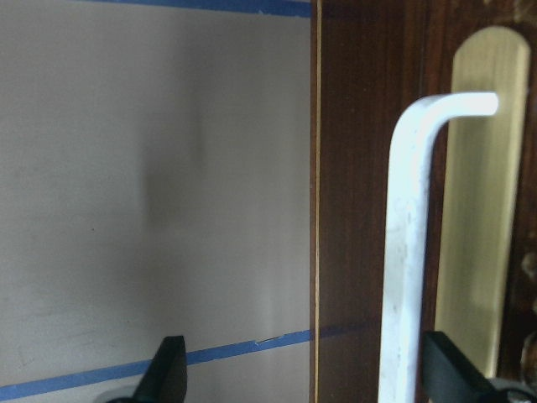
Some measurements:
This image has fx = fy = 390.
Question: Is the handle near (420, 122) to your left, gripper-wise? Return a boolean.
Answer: False

